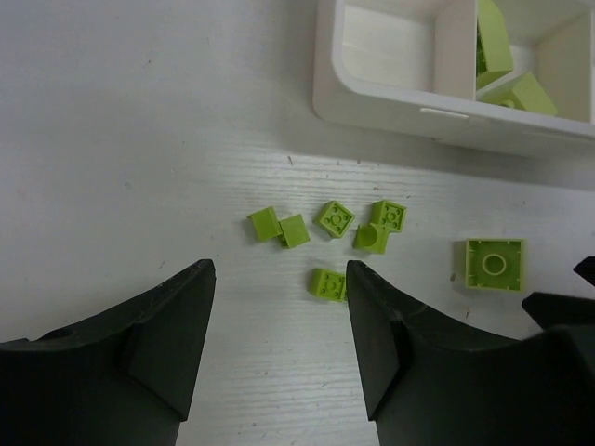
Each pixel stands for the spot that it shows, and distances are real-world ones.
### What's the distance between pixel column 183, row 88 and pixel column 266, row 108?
4.6 centimeters

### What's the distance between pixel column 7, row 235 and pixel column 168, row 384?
13.8 centimeters

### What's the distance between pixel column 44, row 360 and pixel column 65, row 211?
15.8 centimeters

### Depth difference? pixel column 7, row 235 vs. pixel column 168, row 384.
7.9 centimeters

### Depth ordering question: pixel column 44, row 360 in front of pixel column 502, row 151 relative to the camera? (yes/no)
Yes

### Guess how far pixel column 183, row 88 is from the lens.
19.9 centimeters

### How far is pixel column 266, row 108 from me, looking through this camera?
21.0 centimeters

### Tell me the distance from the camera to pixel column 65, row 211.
18.1 centimeters

